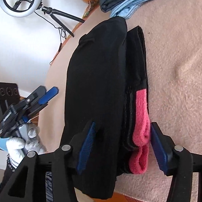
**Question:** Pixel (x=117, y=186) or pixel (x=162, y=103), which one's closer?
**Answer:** Pixel (x=162, y=103).

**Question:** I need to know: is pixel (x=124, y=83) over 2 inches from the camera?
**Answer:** Yes.

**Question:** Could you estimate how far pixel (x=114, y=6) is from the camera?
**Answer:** About 7.3 inches.

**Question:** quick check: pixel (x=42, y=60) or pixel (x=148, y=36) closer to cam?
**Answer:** Pixel (x=148, y=36).

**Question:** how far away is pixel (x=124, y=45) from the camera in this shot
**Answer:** About 5.7 inches.

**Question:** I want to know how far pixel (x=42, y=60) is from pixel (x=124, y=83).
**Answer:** About 37.4 inches.

